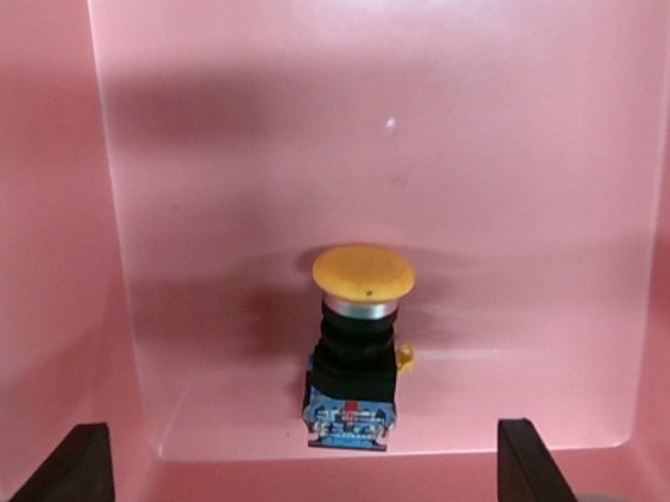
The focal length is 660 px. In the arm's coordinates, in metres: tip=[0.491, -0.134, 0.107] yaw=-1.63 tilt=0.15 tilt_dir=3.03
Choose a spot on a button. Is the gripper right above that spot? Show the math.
Button: at (357, 355)
Spot straight below the gripper: (319, 294)
Offset right in the image ~ 0.014 m
Offset up in the image ~ -0.023 m
Image right, in the arm's axes = (cos(yaw), sin(yaw)) = (cos(-1.63), sin(-1.63)) = (-0.059, -0.998)
Image up, in the arm's axes = (-sin(yaw), cos(yaw)) = (0.998, -0.059)
Move = offset right * image right + offset up * image up = 0.014 * (-0.059, -0.998) + (-0.023) * (0.998, -0.059) = (-0.024, -0.013) m
Target = tip + move = (0.491, -0.134) + (-0.024, -0.013) = (0.467, -0.147) m
Distance to move = sqrt((-0.024)**2 + (-0.013)**2) = 0.027 m
Lined up (within 0.02 m)? 0.027 >= 0.02, so no
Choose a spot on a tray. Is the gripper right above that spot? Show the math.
Tray: at (7, 127)
Spot straight below the gripper: (319, 294)
Offset right in the image ~ -0.088 m
Offset up in the image ~ 0.072 m
Image right, in the arm's axes = (cos(yaw), sin(yaw)) = (cos(-1.63), sin(-1.63)) = (-0.059, -0.998)
Image up, in the arm's axes = (-sin(yaw), cos(yaw)) = (0.998, -0.059)
Move = offset right * image right + offset up * image up = -0.088 * (-0.059, -0.998) + 0.072 * (0.998, -0.059) = (0.077, 0.084) m
Target = tip + move = (0.491, -0.134) + (0.077, 0.084) = (0.568, -0.050) m
Distance to move = sqrt(0.077**2 + 0.084**2) = 0.114 m
Lined up (within 0.02 m)? 0.114 >= 0.02, so no
